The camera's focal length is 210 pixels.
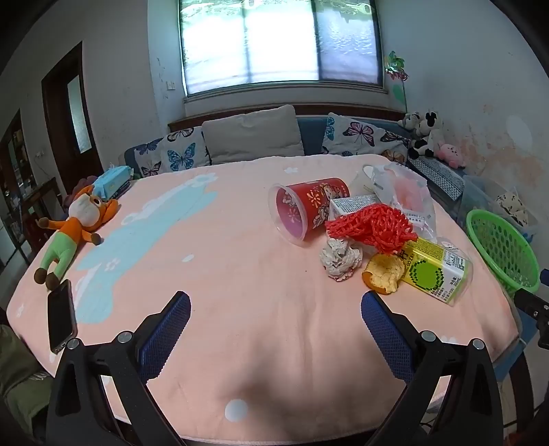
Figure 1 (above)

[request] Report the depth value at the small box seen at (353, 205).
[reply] 0.276 m
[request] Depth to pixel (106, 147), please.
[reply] 1.330 m
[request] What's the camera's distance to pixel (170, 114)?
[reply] 1.437 m
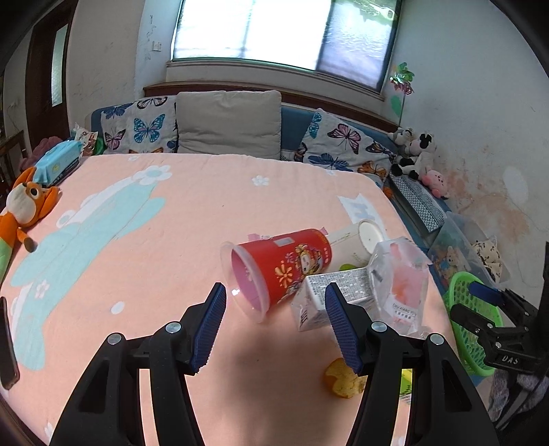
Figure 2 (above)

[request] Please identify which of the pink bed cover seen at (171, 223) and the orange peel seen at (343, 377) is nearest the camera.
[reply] the orange peel
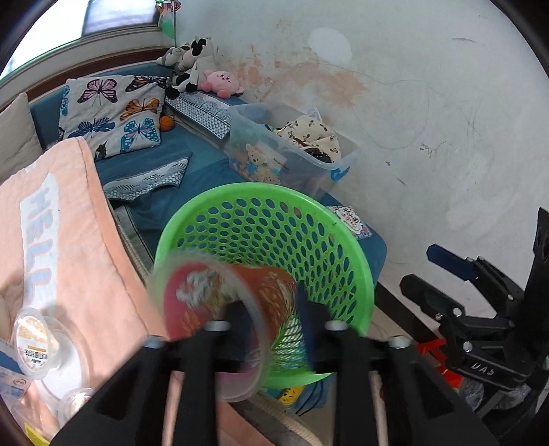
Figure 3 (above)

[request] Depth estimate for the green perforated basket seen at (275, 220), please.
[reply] 0.350 m
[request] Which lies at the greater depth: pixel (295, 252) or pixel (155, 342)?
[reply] pixel (295, 252)
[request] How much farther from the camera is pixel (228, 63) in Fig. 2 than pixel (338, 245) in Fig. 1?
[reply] 1.096 m
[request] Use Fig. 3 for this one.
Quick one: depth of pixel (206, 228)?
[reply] 0.289 m
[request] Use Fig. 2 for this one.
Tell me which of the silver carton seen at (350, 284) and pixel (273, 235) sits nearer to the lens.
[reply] the silver carton seen at (350, 284)
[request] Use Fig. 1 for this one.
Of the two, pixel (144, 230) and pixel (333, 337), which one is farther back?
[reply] pixel (144, 230)
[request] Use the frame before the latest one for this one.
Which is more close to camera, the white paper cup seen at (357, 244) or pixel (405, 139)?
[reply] the white paper cup seen at (357, 244)
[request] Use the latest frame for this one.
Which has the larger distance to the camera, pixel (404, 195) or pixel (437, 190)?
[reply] pixel (404, 195)
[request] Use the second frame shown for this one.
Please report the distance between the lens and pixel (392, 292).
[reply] 0.196 m
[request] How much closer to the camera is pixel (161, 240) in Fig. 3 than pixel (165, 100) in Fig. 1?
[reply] 1.116 m
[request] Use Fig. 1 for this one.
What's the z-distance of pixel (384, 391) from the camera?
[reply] 0.137 m
